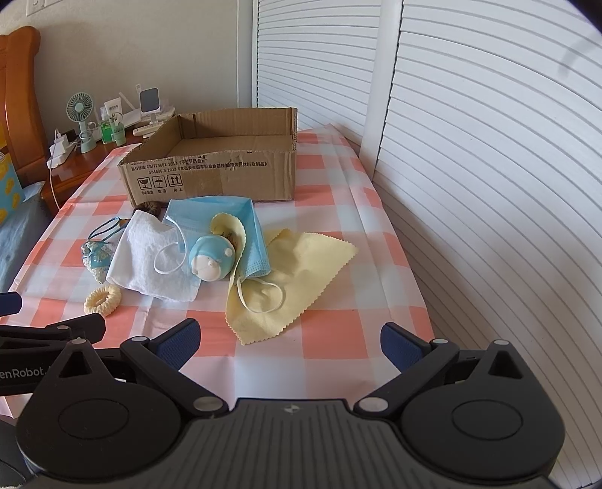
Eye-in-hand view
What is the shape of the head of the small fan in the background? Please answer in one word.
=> Round
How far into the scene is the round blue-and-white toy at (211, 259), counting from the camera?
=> 26.0cm
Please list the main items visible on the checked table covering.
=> Cardboard box, face mask, white cloth, yellow cloth, round toy, cream scrunchie, small pouch
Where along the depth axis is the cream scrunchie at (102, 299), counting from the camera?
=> 25.6cm
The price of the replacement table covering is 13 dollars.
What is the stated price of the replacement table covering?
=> The stated price of the replacement table covering is 13 dollars.
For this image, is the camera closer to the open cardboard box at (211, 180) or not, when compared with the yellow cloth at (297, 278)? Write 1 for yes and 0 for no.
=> 0
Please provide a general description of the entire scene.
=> A table with a checked covering stands beside white slatted doors, holding a cardboard box and a small pile of cloths and other soft items. A small fan and several other items sit on a wooden surface in the background. Dark gripper parts are visible along the bottom of the view.
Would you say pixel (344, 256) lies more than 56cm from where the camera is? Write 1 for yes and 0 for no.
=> 0
